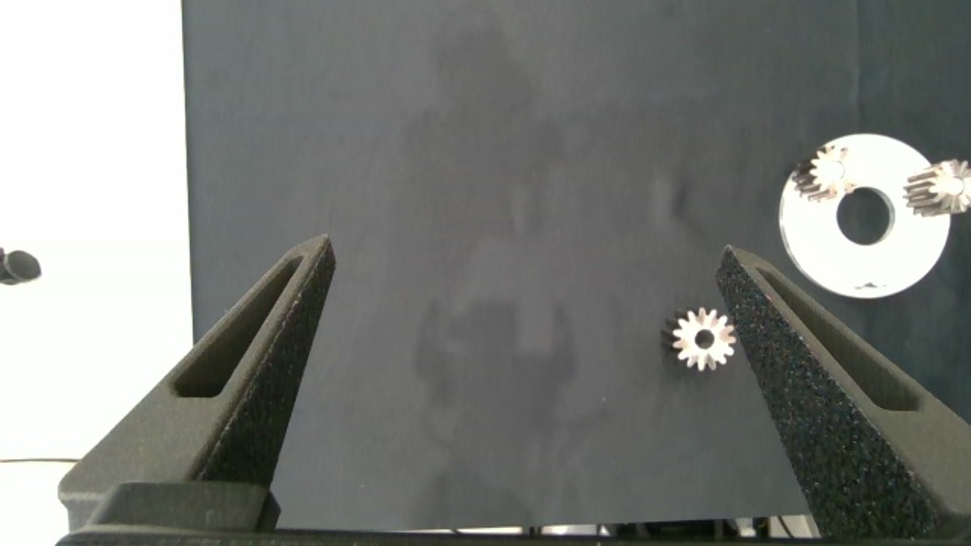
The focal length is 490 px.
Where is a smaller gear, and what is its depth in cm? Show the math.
Position in the image: (706, 340)
Edges: (703, 308), (703, 369)
Span in the image = 369 - 308 = 61 px
True span ≈ 5.0 cm
Depth = focal length · true span / span in the image = 490 · 5.0 / 61 = 40.2 cm
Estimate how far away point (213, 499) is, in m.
0.06
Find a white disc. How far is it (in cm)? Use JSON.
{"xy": [874, 270], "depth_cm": 41.9}
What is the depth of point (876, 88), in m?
0.43
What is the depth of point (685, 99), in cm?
43.3
